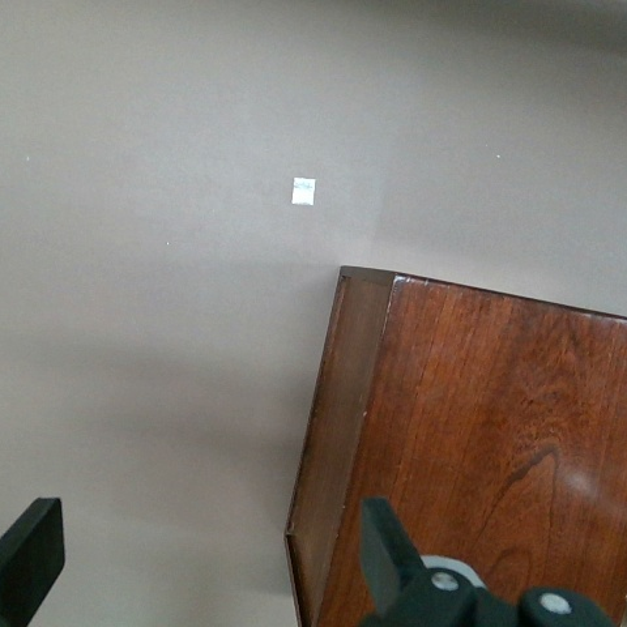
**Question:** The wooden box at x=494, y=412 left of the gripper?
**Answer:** No.

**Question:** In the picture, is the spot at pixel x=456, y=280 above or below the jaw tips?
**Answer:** Above.

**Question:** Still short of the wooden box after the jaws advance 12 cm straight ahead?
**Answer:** Yes.

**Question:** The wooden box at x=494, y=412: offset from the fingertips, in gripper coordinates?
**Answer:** Right: 20.8 cm / down: 3.2 cm / forward: 23.3 cm.

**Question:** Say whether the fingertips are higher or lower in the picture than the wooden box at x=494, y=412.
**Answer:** Lower.

